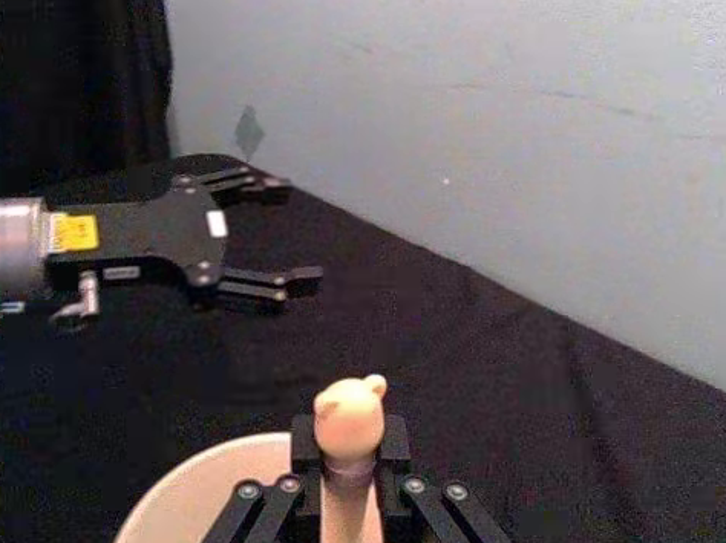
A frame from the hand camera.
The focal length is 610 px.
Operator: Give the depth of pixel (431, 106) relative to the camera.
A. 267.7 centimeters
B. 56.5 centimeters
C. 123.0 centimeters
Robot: B
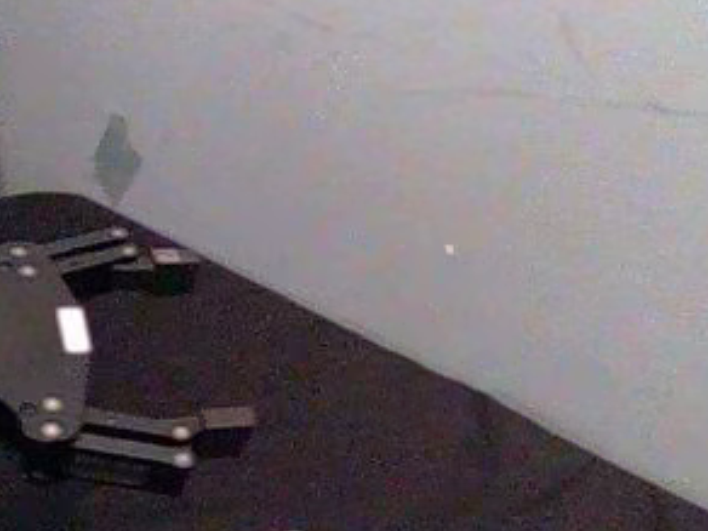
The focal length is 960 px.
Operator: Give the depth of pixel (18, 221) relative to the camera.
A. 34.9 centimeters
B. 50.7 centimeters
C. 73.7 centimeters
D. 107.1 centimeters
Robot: C
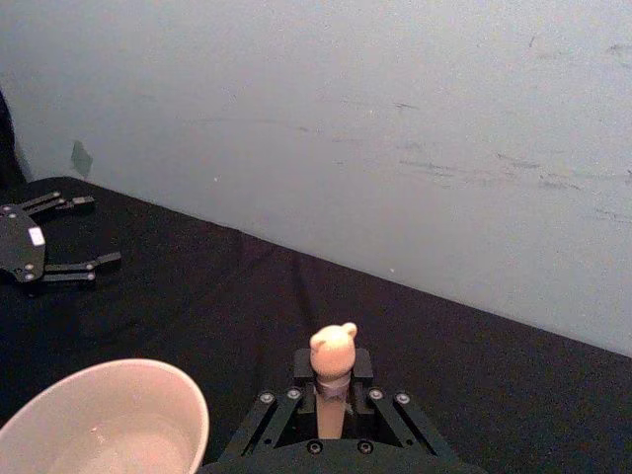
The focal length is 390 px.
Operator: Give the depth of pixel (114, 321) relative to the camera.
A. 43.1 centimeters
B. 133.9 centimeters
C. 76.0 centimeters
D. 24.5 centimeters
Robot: A
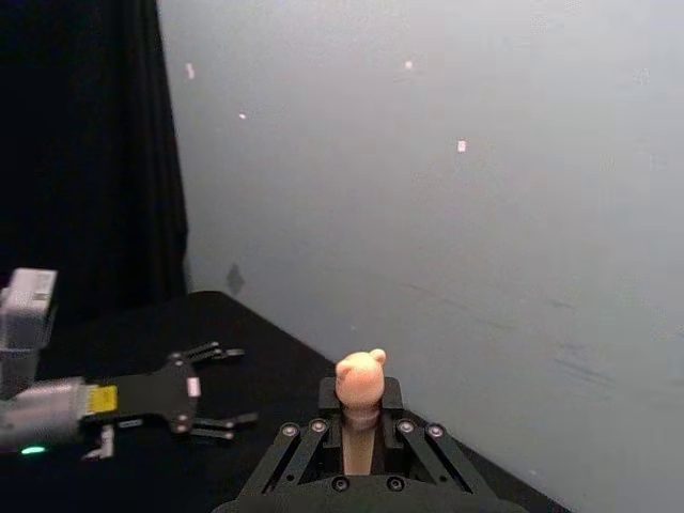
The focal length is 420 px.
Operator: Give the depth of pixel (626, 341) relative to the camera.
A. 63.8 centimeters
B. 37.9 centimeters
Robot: B
